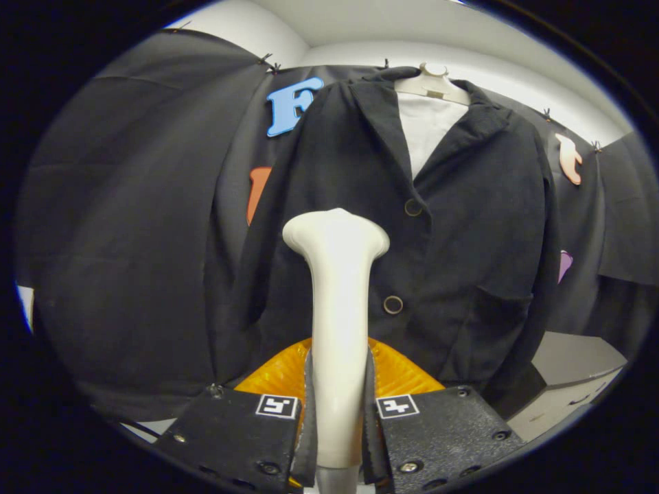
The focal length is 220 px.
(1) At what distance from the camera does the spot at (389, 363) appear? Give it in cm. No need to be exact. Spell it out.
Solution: Ten centimetres
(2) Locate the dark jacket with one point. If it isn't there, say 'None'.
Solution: (468, 248)
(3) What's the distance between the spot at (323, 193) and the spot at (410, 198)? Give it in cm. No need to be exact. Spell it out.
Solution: Ten centimetres
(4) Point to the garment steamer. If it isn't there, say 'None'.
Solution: (338, 302)
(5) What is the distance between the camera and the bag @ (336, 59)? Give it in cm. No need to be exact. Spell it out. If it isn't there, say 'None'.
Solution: None
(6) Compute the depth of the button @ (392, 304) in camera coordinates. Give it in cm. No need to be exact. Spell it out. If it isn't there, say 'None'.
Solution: Twenty-one centimetres
